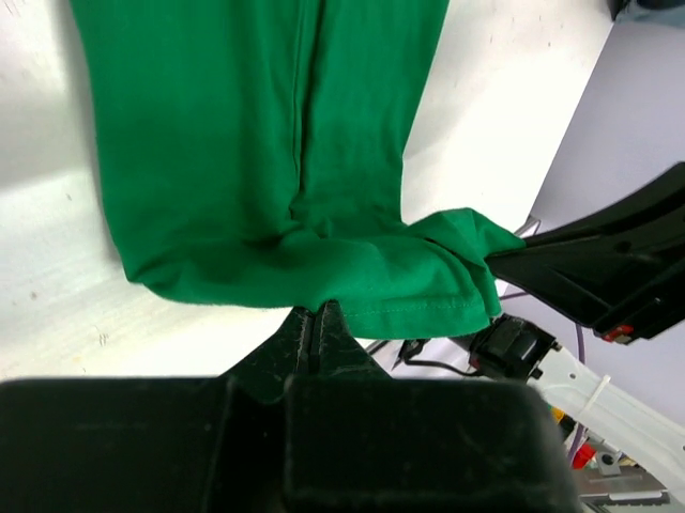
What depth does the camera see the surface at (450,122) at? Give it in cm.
35 centimetres.
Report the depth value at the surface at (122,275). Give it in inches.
8 inches.
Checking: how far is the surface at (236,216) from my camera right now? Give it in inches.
9 inches.
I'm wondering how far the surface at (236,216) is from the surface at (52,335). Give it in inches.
4 inches.
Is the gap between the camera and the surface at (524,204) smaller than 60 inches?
Yes.
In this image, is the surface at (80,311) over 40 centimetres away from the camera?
No.
